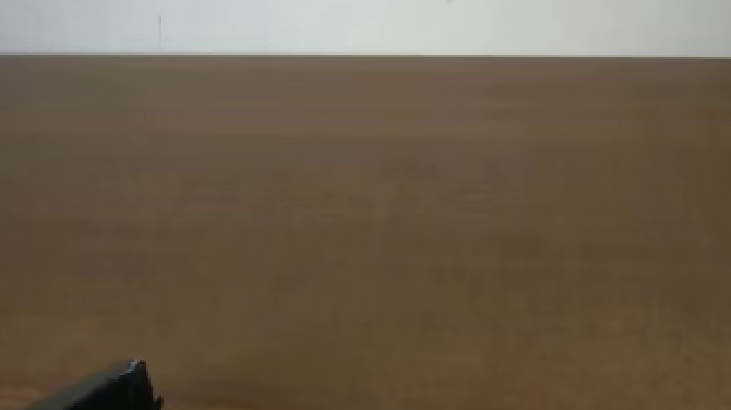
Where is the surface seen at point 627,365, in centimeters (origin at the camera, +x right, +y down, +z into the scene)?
(11.8, 7.3, 31.2)

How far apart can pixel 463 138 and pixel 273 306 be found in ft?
0.619

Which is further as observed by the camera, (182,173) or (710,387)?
(182,173)

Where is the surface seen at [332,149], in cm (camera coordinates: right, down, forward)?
(-2.1, -3.9, 50.2)

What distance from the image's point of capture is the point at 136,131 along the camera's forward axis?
21.89 inches

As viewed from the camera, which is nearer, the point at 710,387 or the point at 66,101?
the point at 710,387

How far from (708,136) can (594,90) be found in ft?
0.336

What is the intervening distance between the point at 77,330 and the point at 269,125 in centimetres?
20.9

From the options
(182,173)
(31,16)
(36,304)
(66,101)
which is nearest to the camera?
(36,304)

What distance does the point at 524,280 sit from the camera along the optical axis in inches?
14.43

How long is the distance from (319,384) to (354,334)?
32mm

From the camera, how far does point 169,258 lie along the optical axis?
1.389 ft

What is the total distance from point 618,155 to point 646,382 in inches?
7.47

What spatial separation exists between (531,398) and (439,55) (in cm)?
37.7

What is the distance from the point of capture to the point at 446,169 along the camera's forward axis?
46.3 centimetres

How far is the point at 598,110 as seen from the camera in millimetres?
507

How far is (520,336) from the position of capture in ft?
1.101

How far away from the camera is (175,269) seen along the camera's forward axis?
41.3cm

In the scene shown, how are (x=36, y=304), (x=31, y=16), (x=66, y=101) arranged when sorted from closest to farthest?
1. (x=36, y=304)
2. (x=66, y=101)
3. (x=31, y=16)

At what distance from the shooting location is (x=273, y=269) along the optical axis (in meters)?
0.403

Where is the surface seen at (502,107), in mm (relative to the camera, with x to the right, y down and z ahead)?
(104, -73, 523)

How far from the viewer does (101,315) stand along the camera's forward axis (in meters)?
0.391

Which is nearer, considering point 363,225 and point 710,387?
point 710,387
